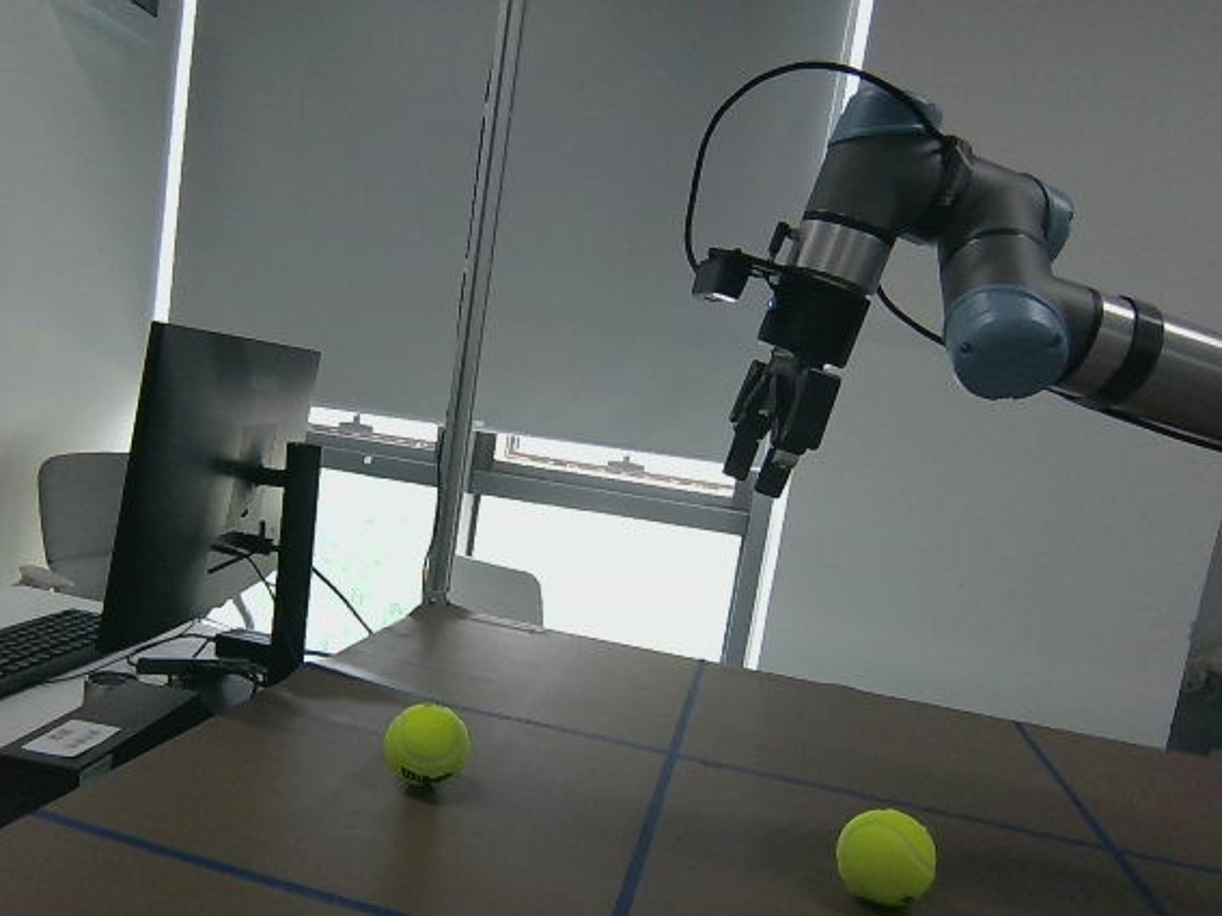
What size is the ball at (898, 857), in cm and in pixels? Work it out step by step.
True size ≈ 6.8 cm
Edges: (837, 857), (936, 857)
Size in pixels = 936 - 837 = 99 px
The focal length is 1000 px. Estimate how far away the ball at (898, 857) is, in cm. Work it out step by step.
Distance from the camera = focal length × true size / size in pixels = 1000 × 6.8 / 99 = 68.7 cm
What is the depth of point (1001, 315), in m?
0.741
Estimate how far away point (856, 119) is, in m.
0.832
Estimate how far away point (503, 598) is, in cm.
215.1
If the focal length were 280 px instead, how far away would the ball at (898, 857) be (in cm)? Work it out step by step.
Distance from the camera = focal length × true size / size in pixels = 280 × 6.8 / 99 = 19.2 cm
